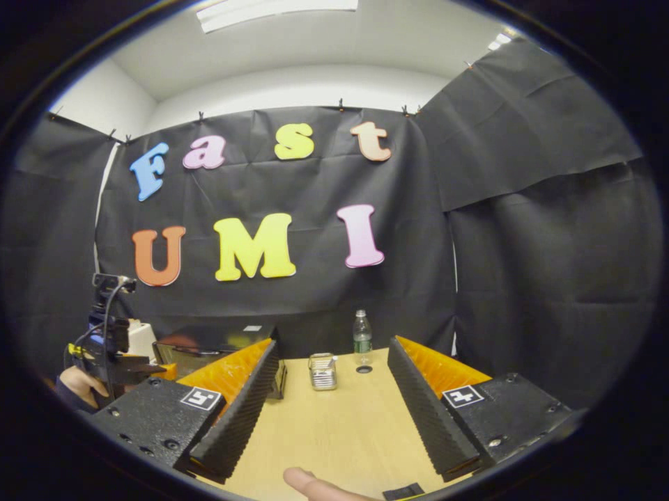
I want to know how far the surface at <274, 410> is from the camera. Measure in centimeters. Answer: That's 41.5 centimeters.
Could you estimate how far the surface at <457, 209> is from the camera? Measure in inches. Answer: The surface at <457, 209> sits about 37.5 inches away.
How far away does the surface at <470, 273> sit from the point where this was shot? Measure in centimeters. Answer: 88.8 centimeters from the camera.
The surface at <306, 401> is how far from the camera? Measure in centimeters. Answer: It's about 46.8 centimeters away.
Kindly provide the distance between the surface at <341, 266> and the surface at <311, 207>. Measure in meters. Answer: Roughly 0.329 meters.
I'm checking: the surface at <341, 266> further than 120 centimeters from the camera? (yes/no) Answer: No
